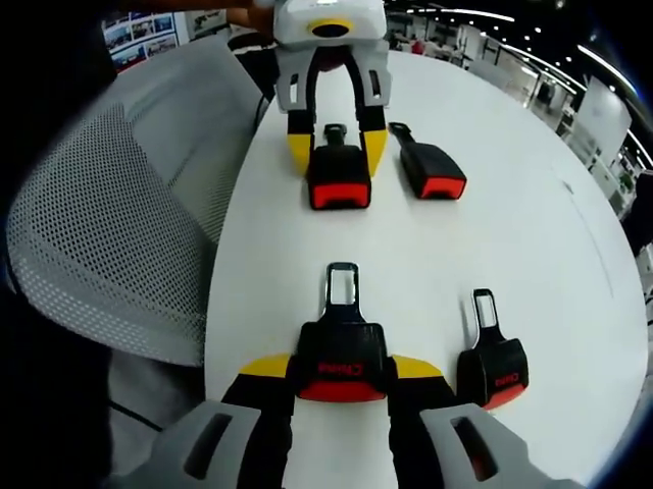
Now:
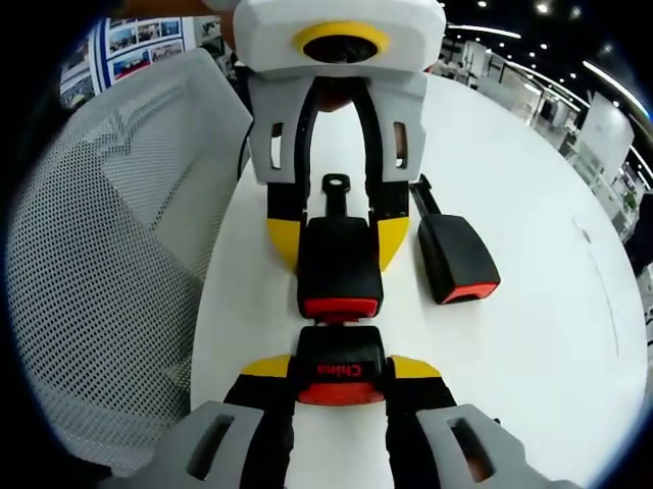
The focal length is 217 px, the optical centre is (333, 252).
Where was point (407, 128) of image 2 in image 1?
[378, 73]
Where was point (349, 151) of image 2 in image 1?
[344, 110]
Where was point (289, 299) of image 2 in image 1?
[301, 198]
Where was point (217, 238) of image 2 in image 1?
[240, 168]
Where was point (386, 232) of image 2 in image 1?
[370, 141]
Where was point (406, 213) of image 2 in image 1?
[384, 127]
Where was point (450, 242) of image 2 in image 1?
[423, 155]
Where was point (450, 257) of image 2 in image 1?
[423, 162]
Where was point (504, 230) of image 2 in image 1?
[478, 165]
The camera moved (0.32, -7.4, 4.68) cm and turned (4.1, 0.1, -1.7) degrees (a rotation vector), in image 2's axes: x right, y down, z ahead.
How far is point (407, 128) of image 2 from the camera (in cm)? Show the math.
Match in image 1: (378, 73)
Lens distortion: too large to triangulate
Estimated depth ≈ 10.3 cm
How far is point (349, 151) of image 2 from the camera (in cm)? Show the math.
Match in image 1: (344, 110)
Lens distortion: too large to triangulate
Estimated depth ≈ 27.6 cm
